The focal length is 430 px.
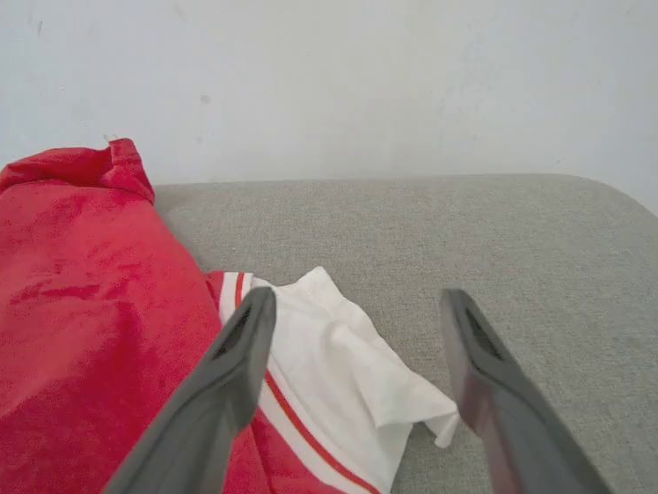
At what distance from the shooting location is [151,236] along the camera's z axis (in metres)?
0.30

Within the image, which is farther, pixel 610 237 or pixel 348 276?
pixel 610 237

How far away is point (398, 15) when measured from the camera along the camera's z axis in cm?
45.5

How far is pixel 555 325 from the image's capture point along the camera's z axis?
25.3cm

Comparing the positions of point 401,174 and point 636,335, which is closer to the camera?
point 636,335

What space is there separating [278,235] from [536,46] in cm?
35.7

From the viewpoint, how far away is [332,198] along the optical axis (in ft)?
1.30

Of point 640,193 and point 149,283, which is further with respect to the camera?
point 640,193

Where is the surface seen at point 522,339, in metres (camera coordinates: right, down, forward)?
(0.114, 0.054, 0.244)

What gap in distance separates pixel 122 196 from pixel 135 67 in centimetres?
21.5

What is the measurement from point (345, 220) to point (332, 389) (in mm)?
185

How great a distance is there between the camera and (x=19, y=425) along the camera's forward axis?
0.16 meters

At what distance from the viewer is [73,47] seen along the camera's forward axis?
484mm

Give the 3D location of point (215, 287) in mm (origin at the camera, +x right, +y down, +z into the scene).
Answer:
(-66, 24, 257)

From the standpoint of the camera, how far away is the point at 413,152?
0.54 meters

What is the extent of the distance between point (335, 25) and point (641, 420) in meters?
0.44

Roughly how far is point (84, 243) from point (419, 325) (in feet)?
0.74

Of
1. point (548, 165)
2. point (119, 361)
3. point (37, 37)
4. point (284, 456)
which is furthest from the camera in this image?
point (548, 165)

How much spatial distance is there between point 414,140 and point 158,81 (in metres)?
0.30

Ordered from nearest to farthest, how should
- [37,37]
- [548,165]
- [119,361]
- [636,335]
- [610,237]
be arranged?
[119,361], [636,335], [610,237], [37,37], [548,165]

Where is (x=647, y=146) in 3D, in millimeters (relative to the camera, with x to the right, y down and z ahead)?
(399, -128, 518)

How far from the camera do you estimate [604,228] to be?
352 millimetres

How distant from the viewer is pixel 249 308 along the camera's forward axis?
0.335ft
